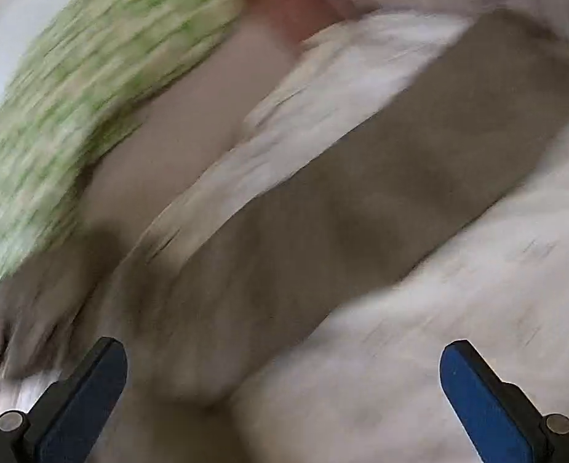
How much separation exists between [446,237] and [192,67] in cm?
39.2

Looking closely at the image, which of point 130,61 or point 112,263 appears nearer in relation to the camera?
point 130,61

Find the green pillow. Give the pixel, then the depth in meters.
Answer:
[118, 78], 0.395 meters

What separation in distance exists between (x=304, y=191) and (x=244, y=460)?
0.758ft

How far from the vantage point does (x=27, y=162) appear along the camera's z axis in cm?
43.7

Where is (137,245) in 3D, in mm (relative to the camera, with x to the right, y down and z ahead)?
(-235, 22, 574)

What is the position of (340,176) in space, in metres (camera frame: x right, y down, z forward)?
(0.047, -0.046, 0.312)

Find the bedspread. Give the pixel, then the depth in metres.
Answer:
[567, 300], 0.172 metres

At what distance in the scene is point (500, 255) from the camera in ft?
0.71

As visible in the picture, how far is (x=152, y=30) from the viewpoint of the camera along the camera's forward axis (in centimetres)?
39.6

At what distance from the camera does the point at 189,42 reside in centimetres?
41.9

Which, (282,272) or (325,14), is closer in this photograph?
(282,272)

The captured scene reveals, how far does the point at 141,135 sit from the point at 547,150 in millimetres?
496

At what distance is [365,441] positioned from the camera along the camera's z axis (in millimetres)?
219

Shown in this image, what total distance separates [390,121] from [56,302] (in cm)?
45.6

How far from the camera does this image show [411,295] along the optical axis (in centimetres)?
25.0

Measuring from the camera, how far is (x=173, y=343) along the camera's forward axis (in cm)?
31.7

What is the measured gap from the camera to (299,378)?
28.2 cm

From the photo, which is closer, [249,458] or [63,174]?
[249,458]
